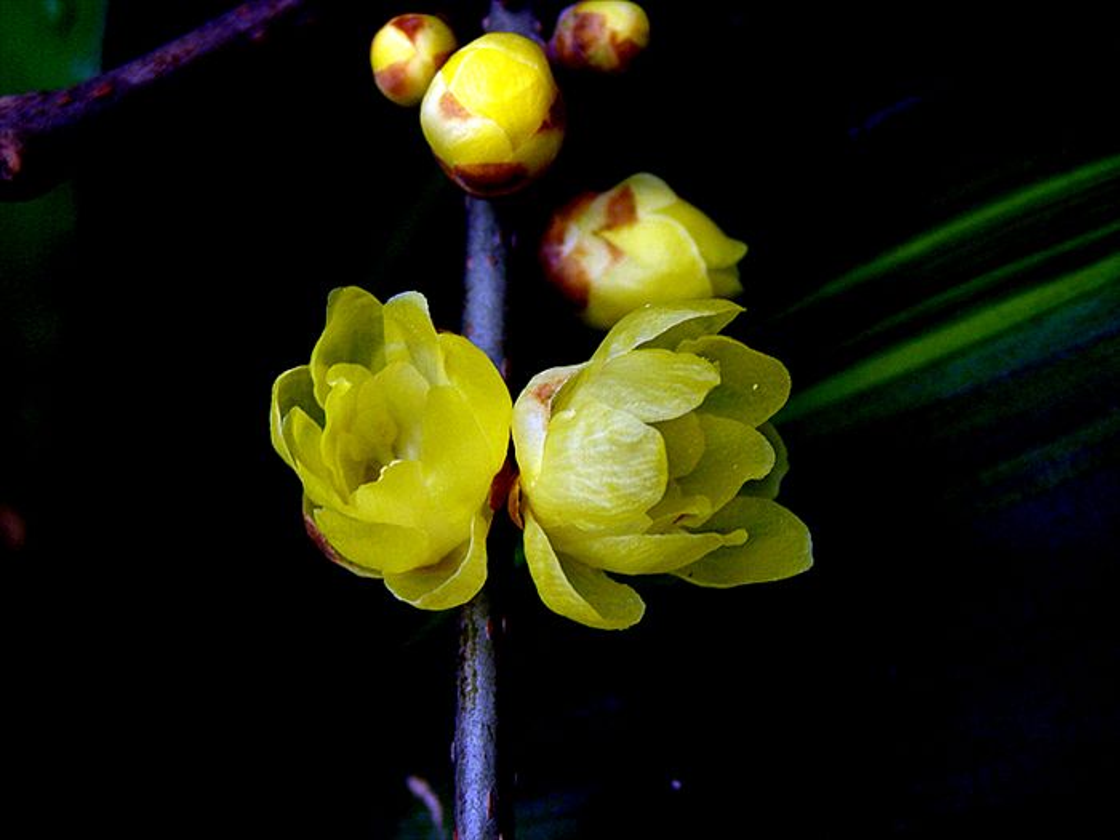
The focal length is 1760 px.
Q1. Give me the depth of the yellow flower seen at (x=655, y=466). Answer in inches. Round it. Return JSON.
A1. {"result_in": 5}

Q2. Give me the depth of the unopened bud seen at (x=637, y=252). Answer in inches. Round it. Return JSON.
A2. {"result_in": 6}

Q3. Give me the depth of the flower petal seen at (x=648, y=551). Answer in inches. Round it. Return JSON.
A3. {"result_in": 5}

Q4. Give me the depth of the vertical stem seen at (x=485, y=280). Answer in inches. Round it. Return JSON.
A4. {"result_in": 6}

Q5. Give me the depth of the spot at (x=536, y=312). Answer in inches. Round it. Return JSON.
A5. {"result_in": 7}

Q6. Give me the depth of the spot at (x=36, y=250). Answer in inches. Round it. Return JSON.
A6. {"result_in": 7}

